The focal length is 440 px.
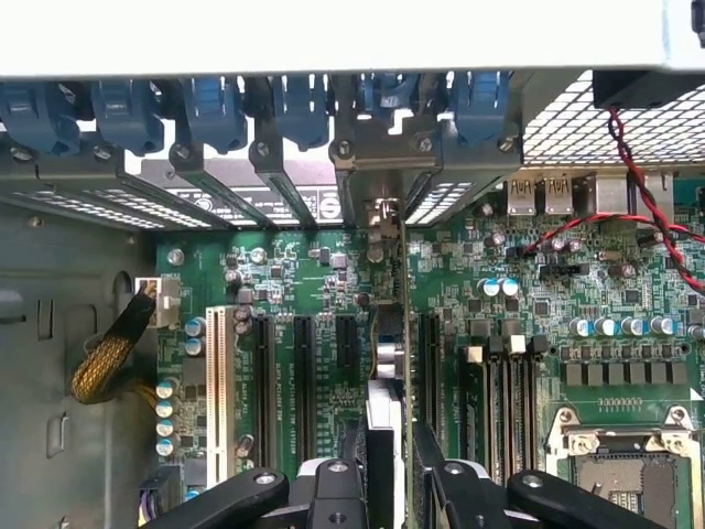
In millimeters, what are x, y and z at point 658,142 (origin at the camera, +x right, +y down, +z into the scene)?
(111, -46, 156)

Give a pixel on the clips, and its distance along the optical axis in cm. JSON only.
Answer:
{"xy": [210, 111], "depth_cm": 9.5}

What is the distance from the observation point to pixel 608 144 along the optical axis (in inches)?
6.21

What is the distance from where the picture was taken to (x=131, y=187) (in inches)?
4.89

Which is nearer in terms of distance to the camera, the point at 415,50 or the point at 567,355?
the point at 415,50

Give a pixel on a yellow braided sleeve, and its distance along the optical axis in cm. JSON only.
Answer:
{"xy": [105, 358], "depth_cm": 14.9}

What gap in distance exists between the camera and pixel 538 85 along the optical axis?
10.8 cm

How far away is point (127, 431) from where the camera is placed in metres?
0.200

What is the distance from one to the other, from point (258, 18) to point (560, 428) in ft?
0.728

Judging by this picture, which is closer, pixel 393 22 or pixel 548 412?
pixel 393 22

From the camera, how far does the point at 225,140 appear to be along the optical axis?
0.101 meters

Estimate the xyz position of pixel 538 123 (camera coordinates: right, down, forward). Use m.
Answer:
(0.059, -0.046, 0.137)

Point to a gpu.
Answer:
[386,397]

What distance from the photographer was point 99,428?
0.593 ft

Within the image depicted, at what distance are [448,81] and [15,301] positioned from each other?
14.6 centimetres

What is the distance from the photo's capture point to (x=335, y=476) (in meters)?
0.104

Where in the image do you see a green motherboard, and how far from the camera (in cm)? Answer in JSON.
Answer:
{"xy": [286, 287], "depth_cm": 21.8}

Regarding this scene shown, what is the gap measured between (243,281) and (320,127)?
132 millimetres

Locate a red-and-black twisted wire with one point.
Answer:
(651, 204)

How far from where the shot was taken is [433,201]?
14.8cm

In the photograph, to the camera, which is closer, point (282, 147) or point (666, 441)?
point (282, 147)

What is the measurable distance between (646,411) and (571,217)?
104 mm
